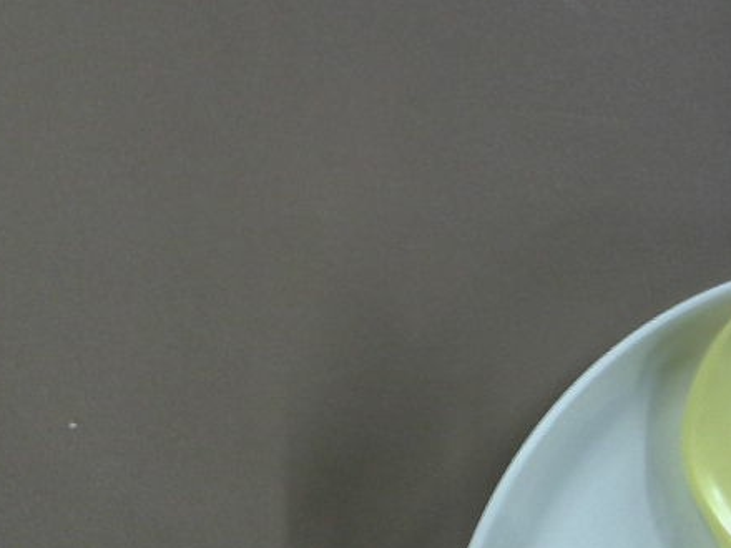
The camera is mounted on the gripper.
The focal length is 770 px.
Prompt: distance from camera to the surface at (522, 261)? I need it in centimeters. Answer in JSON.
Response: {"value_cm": 19.2}

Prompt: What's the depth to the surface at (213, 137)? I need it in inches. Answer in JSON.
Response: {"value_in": 7.3}

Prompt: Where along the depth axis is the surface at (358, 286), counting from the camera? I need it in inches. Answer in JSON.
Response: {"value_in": 7.3}

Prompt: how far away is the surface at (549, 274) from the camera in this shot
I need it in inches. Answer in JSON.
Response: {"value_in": 7.6}

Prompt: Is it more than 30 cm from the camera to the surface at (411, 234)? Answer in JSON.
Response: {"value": false}

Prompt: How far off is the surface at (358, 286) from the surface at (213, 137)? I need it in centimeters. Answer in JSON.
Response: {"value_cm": 4.9}

